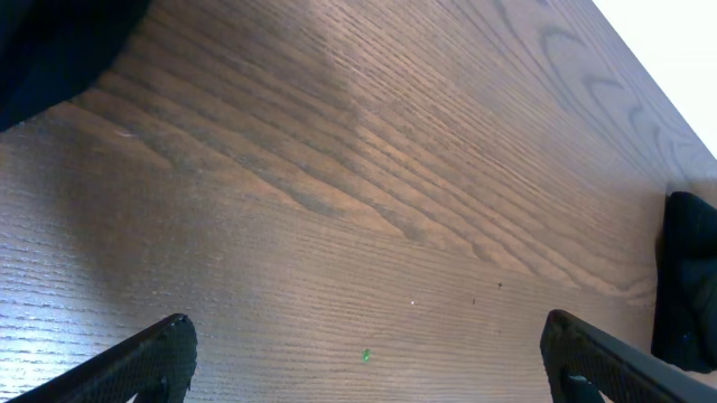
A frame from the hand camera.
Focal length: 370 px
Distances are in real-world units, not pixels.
How much is the distance from the spot at pixel (537, 252) to the spot at pixel (55, 156)? A rough figure will do.
39 cm.
Camera distance of the spot at pixel (205, 336)? A rough figure will do.
19 cm.
Is the spot at pixel (537, 252) more distant from the camera than 70 cm?
No.
I need the actual distance from the spot at pixel (217, 191) to the spot at pixel (260, 26), not the on-screen one. A rough figure will do.
10 cm.
